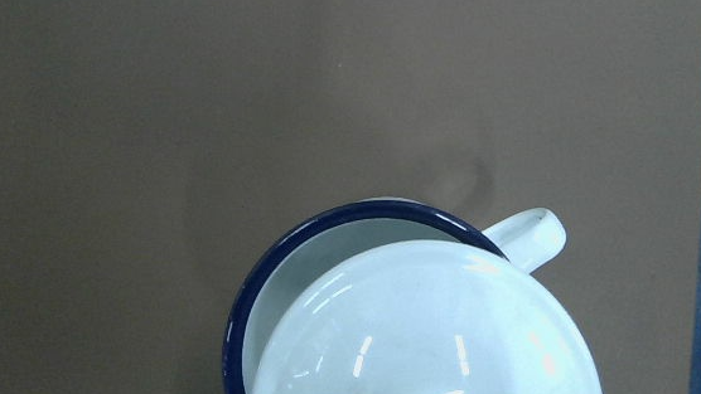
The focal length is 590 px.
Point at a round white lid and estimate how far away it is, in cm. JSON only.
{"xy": [420, 343], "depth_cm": 16.5}
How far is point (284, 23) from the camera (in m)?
0.30
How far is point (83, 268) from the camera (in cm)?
29.8
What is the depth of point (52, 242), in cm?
29.9
